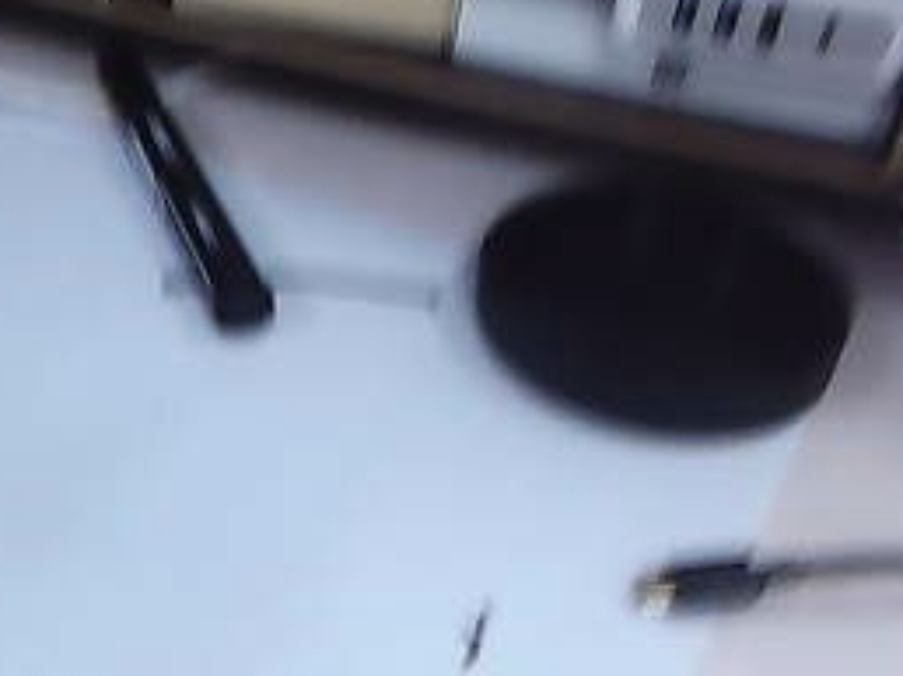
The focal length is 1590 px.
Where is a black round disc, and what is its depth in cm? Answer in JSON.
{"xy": [652, 302], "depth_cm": 44.7}
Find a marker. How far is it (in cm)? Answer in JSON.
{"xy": [239, 299], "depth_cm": 44.0}
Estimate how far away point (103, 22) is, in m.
0.582
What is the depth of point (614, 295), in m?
0.449
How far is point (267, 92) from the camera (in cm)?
54.8
